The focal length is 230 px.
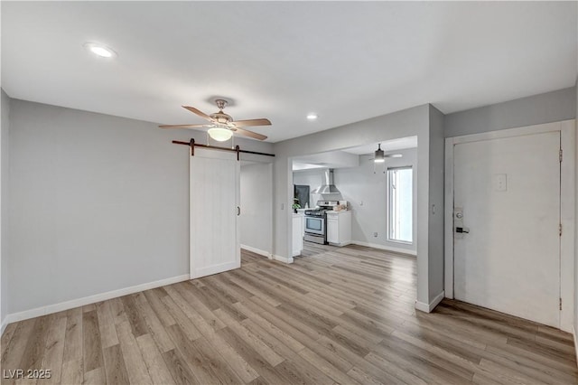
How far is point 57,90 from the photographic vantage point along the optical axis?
2.45m

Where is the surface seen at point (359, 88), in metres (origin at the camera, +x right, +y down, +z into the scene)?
(0.74, -1.09, 2.38)

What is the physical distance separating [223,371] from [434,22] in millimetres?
3004

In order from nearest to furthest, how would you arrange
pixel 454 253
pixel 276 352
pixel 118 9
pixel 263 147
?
pixel 118 9, pixel 276 352, pixel 454 253, pixel 263 147

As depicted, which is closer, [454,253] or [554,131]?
[554,131]

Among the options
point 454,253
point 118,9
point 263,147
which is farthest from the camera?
point 263,147

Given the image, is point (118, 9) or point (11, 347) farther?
point (11, 347)

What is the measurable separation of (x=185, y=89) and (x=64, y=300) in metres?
3.08

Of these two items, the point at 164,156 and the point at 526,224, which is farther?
the point at 164,156

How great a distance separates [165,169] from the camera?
3.71m

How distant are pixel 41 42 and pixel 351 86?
8.34 feet

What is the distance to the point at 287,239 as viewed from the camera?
482 cm

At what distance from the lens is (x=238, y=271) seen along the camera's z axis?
170 inches

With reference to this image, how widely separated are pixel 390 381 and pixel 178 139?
13.5 ft

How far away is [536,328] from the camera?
8.10 ft

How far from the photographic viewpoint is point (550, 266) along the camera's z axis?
2.52m

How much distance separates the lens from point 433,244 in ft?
9.59

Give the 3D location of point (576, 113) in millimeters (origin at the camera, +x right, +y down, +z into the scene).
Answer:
(2870, -788, 2277)

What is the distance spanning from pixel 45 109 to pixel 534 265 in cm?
610

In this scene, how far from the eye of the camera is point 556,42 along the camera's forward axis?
1.67 m

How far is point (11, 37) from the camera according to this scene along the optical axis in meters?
1.59

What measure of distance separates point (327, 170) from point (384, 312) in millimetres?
4773

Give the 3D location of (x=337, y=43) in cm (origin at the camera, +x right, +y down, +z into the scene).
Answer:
(35, -109, 167)
